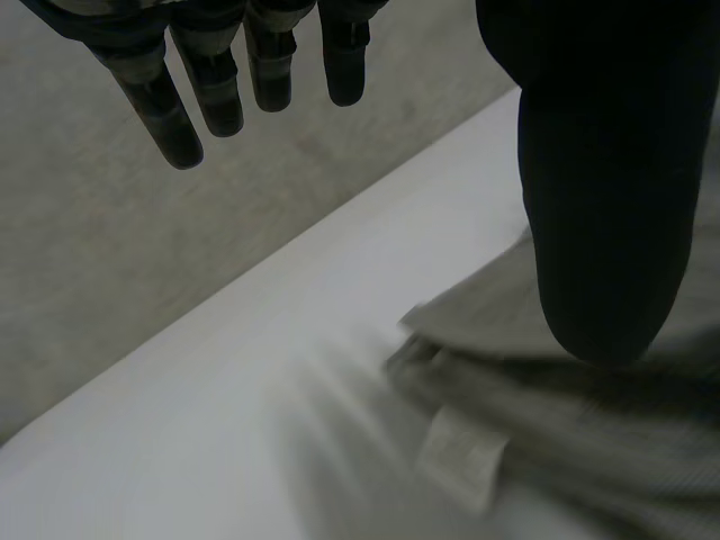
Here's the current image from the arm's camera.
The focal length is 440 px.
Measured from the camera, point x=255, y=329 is 0.466 m away.
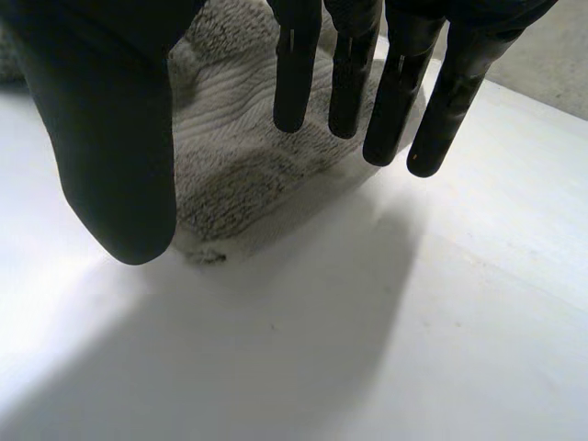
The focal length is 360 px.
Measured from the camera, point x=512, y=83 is 0.587 m away.
